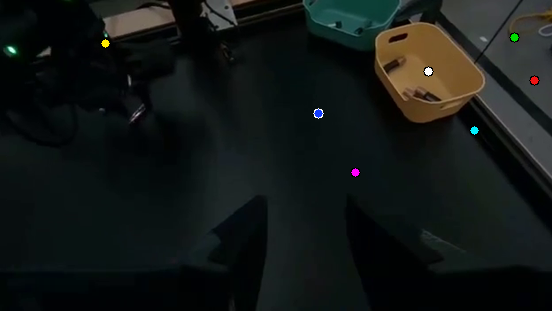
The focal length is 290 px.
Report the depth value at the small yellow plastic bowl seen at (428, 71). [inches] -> 18 inches.
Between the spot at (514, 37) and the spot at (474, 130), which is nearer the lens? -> The spot at (474, 130).
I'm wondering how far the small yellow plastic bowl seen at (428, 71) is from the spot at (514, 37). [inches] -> 70 inches.
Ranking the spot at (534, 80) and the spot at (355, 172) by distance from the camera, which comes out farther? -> The spot at (534, 80).
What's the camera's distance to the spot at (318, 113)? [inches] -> 18 inches.
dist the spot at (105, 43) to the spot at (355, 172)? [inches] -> 14 inches.
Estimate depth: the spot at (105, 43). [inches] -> 14 inches.
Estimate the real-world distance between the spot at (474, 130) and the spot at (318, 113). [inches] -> 9 inches.
